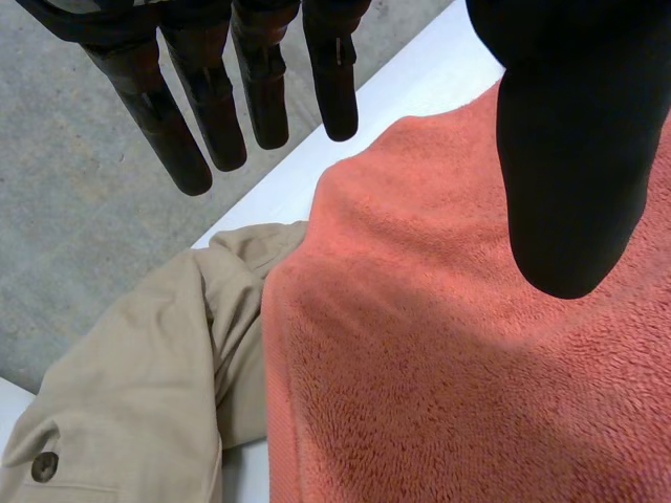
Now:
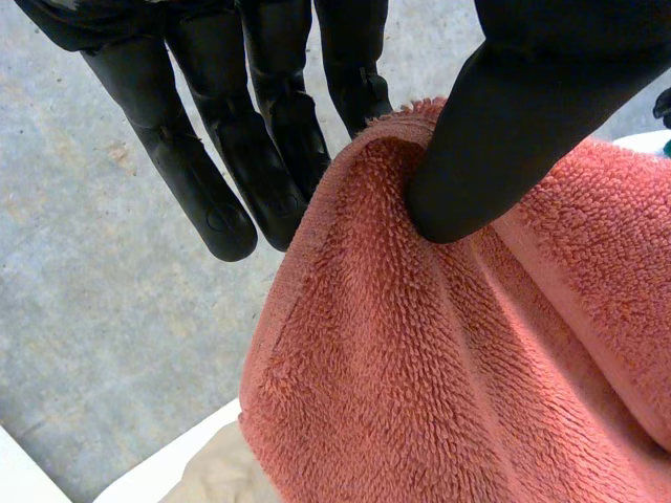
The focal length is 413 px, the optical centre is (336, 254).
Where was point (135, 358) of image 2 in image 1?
[45, 233]
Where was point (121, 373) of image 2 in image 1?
[33, 252]
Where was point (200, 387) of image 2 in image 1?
[133, 254]
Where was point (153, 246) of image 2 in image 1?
[19, 94]
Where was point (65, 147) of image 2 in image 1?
out of view
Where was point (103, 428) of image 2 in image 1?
[34, 313]
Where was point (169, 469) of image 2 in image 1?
hidden
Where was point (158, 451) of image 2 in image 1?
hidden
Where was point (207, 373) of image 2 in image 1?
[136, 238]
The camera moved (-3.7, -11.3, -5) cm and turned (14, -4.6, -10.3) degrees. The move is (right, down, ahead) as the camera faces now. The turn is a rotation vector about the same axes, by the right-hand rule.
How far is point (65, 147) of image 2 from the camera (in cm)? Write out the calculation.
Same point in image 1: out of view, so can't triangulate
Depth by eye ≈ 53.5 cm
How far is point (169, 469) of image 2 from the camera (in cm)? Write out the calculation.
Same point in image 1: hidden, so can't triangulate
Depth by eye ≈ 57.3 cm
